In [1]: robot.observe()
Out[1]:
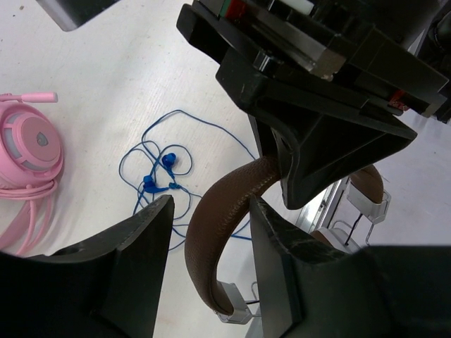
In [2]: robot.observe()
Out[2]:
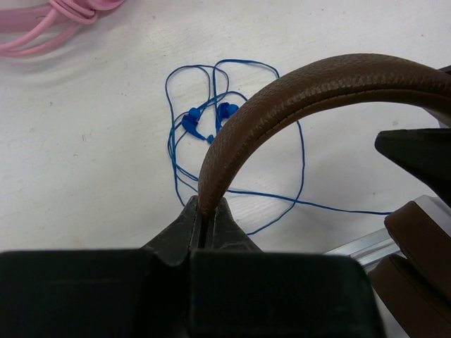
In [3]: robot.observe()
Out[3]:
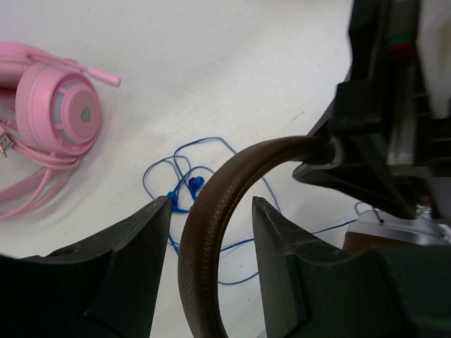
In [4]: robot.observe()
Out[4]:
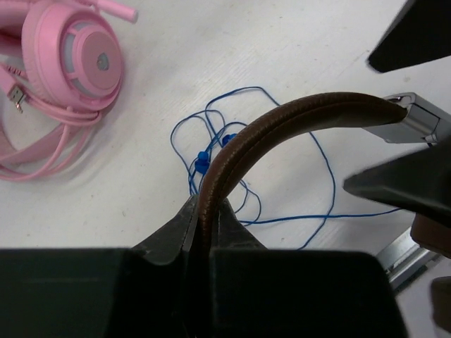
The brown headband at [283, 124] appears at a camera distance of eleven centimetres.
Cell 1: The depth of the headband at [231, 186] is sixteen centimetres.
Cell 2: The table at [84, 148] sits twenty-seven centimetres from the camera.
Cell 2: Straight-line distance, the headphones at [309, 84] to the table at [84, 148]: twenty-four centimetres.
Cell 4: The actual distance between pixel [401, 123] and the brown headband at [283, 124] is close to six centimetres.
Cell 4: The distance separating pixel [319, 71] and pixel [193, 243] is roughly twenty-seven centimetres.
